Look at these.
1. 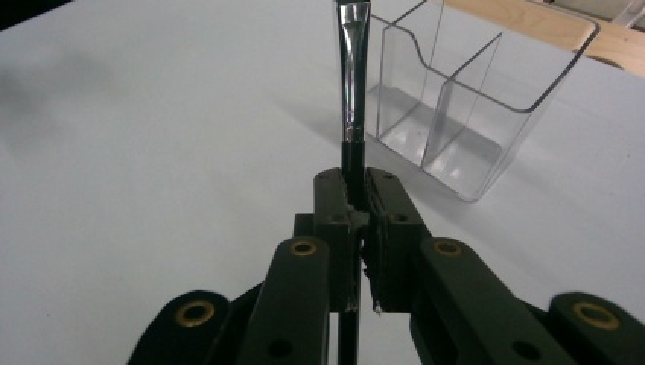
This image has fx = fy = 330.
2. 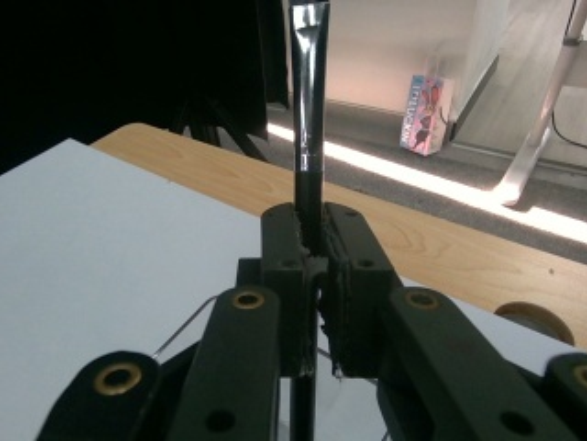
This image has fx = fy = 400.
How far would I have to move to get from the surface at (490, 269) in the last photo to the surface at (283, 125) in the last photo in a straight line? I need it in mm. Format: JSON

{"result_mm": 1611}

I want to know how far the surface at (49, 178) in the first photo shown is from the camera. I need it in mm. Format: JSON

{"result_mm": 270}

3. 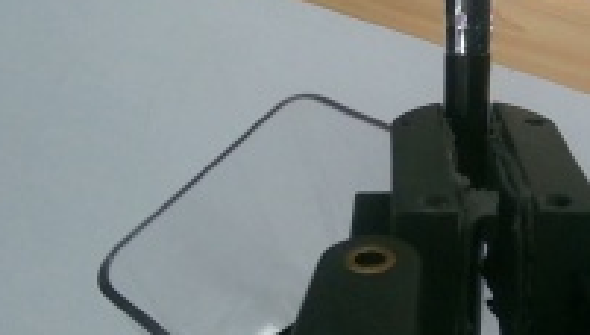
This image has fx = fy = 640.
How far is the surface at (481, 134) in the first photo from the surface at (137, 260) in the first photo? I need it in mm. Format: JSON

{"result_mm": 229}

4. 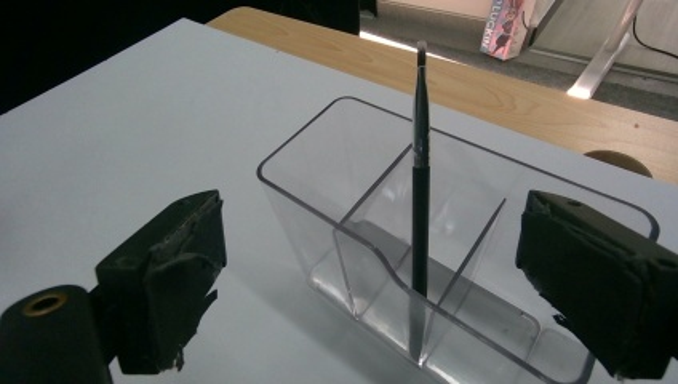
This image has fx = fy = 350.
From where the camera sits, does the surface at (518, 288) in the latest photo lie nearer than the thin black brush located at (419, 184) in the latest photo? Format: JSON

{"result": false}

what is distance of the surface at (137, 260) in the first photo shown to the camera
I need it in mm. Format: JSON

{"result_mm": 223}

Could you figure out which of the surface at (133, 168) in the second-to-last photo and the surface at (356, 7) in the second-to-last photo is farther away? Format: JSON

{"result": "surface at (356, 7) in the second-to-last photo"}

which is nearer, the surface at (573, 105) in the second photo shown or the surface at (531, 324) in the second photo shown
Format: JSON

{"result": "surface at (531, 324) in the second photo shown"}

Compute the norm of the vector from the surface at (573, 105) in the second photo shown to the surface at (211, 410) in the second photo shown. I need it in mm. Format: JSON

{"result_mm": 2175}

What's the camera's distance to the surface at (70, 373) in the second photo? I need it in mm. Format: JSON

{"result_mm": 259}

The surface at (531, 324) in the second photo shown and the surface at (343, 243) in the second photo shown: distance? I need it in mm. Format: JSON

{"result_mm": 263}

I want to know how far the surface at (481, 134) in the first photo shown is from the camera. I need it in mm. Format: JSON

{"result_mm": 175}

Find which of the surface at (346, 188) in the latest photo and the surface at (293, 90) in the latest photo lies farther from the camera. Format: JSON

{"result": "surface at (293, 90) in the latest photo"}

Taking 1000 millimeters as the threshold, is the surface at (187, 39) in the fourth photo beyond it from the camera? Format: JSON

{"result": false}

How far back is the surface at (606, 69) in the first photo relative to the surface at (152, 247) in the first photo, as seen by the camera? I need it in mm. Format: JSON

{"result_mm": 52}

